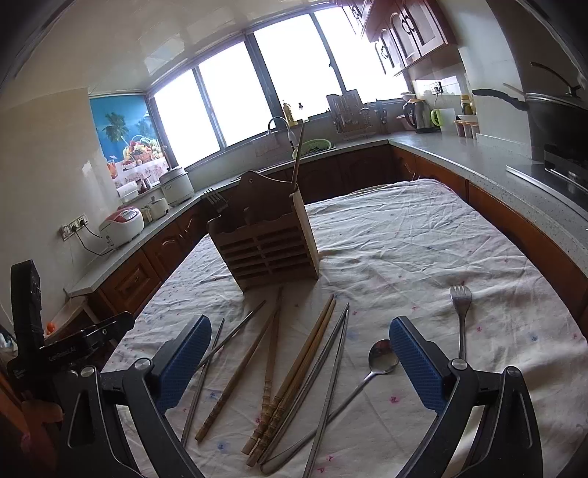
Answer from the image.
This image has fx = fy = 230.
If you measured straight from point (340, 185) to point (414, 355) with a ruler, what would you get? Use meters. approximately 1.449m
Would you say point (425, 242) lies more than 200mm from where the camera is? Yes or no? yes
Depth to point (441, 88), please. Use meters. approximately 1.032m
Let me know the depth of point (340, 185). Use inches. approximately 56.2in
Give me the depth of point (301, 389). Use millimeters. approximately 202mm
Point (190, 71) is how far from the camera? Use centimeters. approximately 164.6cm
